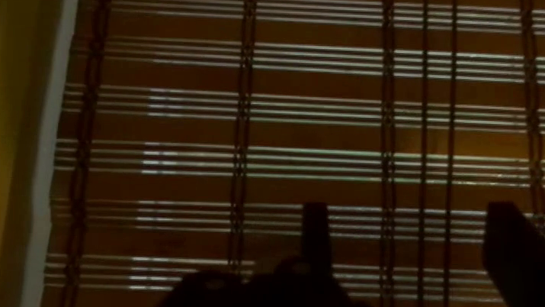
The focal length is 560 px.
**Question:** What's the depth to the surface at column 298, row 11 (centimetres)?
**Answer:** I'd estimate 20.2 centimetres.

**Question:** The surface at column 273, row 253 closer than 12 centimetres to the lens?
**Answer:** Nope.

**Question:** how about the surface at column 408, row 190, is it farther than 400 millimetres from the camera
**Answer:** Nope.

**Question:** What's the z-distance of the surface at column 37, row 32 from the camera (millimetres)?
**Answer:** Roughly 189 millimetres.

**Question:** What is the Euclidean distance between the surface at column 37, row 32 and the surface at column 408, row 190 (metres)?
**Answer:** 0.133 metres or so.

